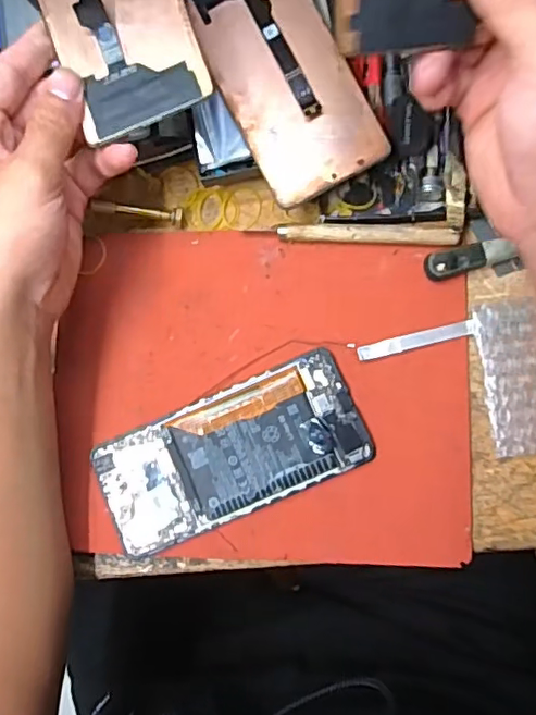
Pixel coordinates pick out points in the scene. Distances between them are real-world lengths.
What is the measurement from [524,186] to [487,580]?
367 mm

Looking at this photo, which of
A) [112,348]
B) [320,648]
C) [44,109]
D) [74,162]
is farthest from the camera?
[320,648]

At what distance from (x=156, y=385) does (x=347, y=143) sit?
0.183m

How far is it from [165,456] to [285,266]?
14.0cm

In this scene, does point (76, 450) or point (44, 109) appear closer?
point (44, 109)

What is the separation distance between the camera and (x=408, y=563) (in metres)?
0.351

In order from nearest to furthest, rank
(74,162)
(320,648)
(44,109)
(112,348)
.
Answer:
(44,109) → (74,162) → (112,348) → (320,648)

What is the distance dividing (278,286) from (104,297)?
0.366ft

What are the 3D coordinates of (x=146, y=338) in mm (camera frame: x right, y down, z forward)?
(-77, -11, 391)

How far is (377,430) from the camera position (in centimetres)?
36.7

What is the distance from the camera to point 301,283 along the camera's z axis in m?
0.392

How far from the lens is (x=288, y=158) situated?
0.371m

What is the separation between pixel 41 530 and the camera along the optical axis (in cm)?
32.9

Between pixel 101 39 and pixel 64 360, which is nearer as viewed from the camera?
pixel 101 39

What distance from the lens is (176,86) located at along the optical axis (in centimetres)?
32.6

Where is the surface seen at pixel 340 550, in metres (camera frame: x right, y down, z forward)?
(0.042, 0.112, 0.355)

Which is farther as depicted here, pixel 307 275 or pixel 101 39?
pixel 307 275

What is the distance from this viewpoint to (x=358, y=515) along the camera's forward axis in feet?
1.172

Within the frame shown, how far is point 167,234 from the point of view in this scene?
0.402 m

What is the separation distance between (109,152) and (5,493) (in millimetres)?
187

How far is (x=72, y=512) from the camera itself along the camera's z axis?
36.8 centimetres

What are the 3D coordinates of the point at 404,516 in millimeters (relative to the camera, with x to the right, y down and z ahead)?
(79, 92, 356)

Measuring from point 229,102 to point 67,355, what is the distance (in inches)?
7.19
